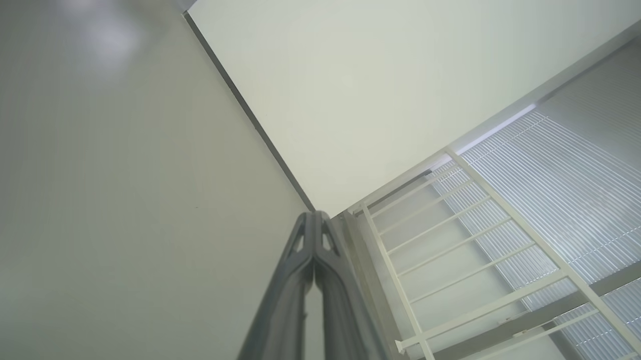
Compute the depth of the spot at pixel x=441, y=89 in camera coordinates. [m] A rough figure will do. about 1.04 m
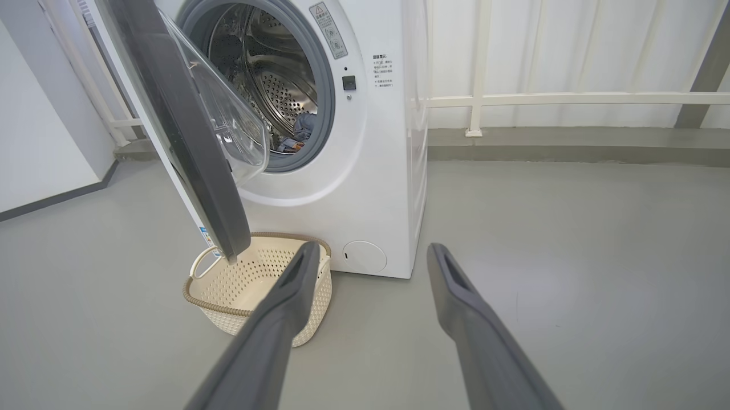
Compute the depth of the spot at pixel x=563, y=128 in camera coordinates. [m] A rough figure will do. about 1.16 m
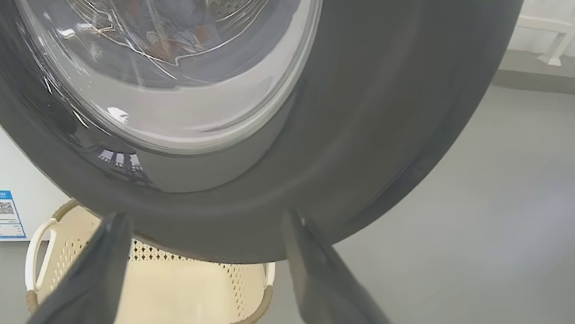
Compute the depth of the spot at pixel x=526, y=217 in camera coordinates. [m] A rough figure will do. about 0.90 m
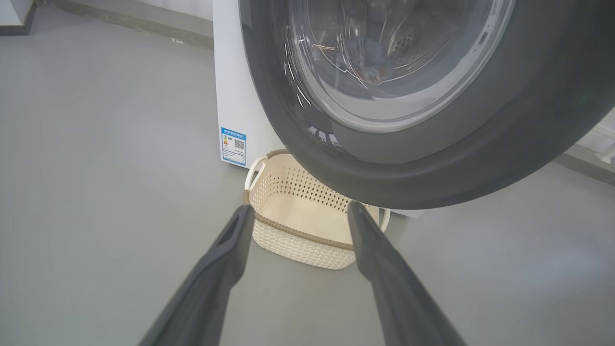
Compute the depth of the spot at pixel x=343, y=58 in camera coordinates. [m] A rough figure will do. about 0.42 m
